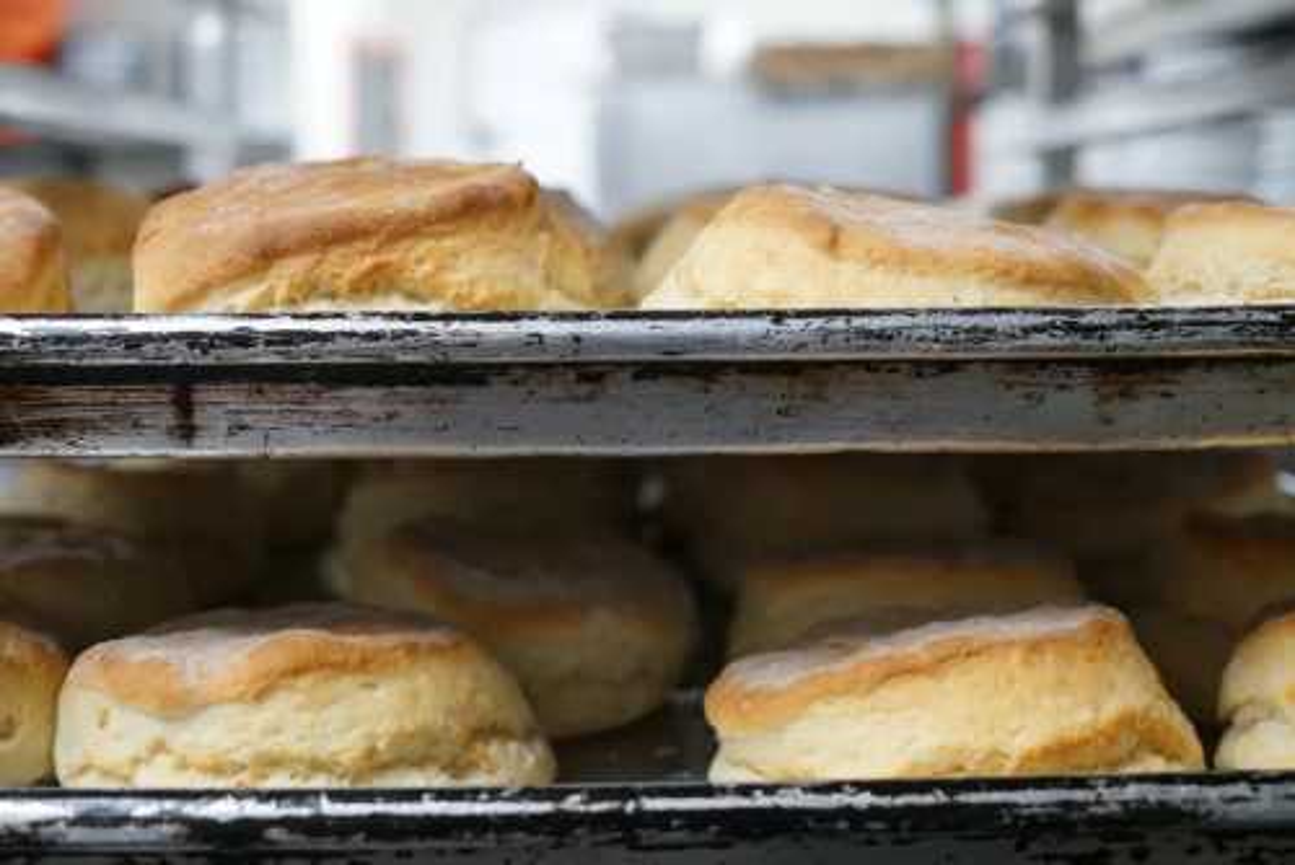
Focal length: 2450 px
How distant is the spot at pixel (420,280) from the golden brown biscuit at (881,260) (millimetres)?
70

Can you tell how far the golden brown biscuit at (881,260) is from the camera (millimetres)?
365

Estimate how far the spot at pixel (260,716) lies from the spot at pixel (1283,330) in the physical scene. Answer in millimetres.
157

Depth of the spot at pixel (420,280) from the viewer (millimetres)?
373

